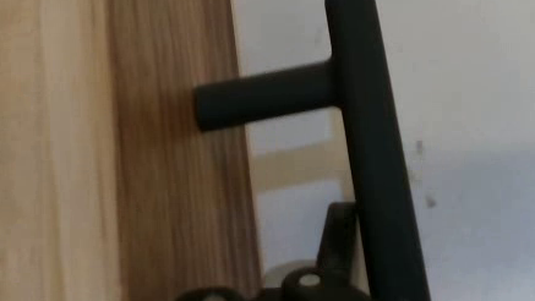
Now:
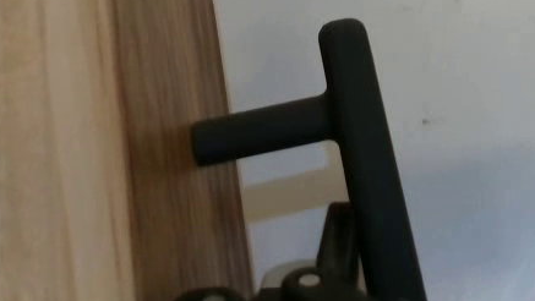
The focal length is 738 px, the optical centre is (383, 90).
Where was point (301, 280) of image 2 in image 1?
on the gripper
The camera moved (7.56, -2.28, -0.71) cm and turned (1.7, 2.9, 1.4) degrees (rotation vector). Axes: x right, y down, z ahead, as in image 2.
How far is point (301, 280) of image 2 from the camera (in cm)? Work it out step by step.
In image 1: it moves with the camera, so can't triangulate
Estimated depth ≈ 12.9 cm
